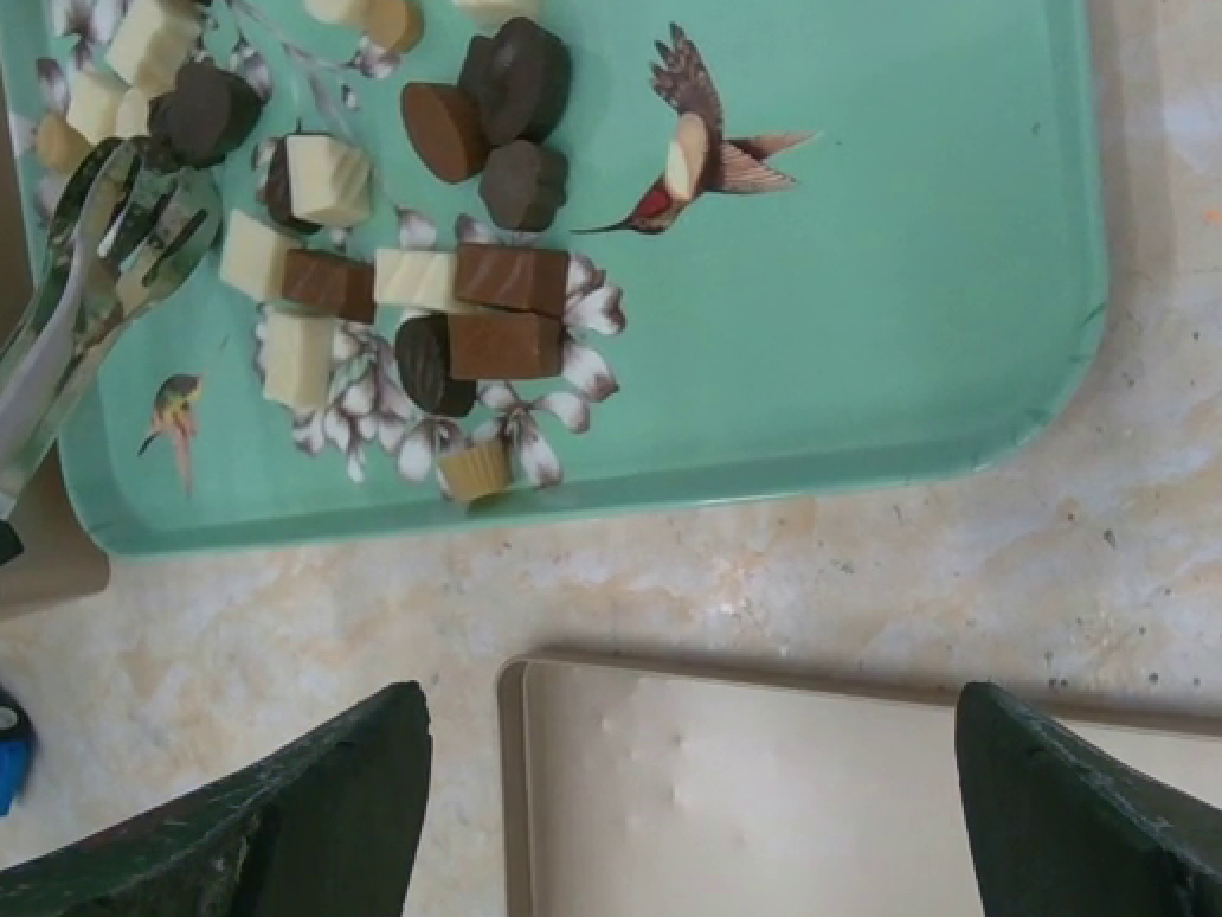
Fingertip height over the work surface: 0.150 m.
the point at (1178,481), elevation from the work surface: 0.000 m.
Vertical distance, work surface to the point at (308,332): 0.016 m.
